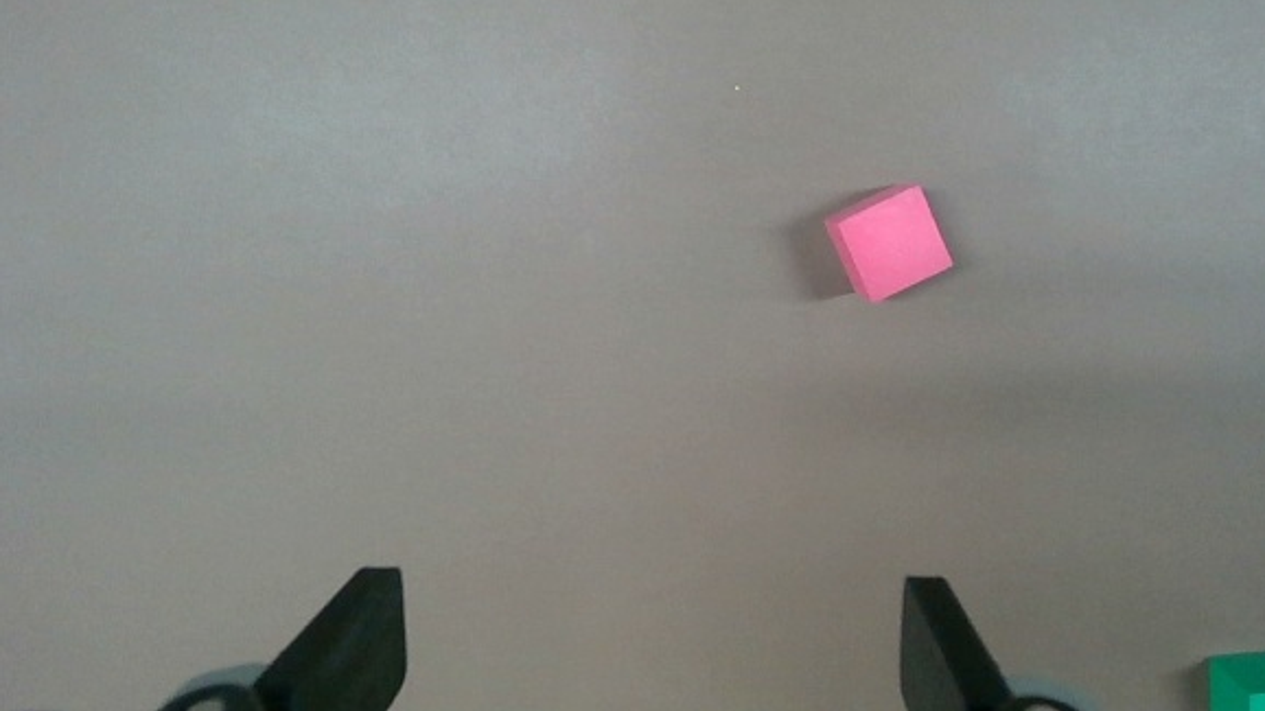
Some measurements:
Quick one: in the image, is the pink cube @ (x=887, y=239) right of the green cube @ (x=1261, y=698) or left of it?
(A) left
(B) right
A

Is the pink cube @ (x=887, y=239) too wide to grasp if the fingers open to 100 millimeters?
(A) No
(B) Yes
A

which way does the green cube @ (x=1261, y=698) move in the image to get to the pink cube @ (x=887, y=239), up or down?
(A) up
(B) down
A

